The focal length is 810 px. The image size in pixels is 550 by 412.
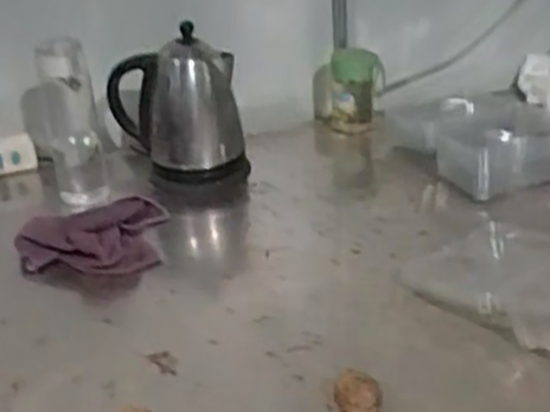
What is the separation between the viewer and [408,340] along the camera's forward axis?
85.5cm

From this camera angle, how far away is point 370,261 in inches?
39.70

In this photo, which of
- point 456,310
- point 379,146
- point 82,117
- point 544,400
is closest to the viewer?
point 544,400

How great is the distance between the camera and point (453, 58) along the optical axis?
4.775 ft

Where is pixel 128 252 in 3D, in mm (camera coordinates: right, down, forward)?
(-182, 58, 1005)

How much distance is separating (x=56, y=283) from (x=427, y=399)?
1.630ft

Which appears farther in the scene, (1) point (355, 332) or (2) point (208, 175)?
(2) point (208, 175)

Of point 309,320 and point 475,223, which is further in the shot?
point 475,223

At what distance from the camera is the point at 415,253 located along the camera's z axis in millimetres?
998

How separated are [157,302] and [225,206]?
23.6 centimetres

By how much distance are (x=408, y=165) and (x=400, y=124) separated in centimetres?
8.0

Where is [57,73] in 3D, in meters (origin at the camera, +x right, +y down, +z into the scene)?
(-0.282, -0.171, 1.060)

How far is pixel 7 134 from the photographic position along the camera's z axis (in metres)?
1.241

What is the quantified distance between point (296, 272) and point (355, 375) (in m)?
0.247

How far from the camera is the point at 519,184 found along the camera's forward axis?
3.705 feet

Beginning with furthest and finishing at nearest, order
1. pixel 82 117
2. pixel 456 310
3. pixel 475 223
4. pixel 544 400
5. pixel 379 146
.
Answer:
1. pixel 379 146
2. pixel 82 117
3. pixel 475 223
4. pixel 456 310
5. pixel 544 400

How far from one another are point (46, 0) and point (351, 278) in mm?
626

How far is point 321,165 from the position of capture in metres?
1.313

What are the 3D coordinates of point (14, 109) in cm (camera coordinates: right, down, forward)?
(-39.9, -14.8, 124.9)

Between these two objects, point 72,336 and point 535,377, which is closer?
point 535,377

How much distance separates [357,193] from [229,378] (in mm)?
462

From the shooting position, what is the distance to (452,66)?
1378 mm

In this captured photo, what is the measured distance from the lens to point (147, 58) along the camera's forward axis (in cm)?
115.5
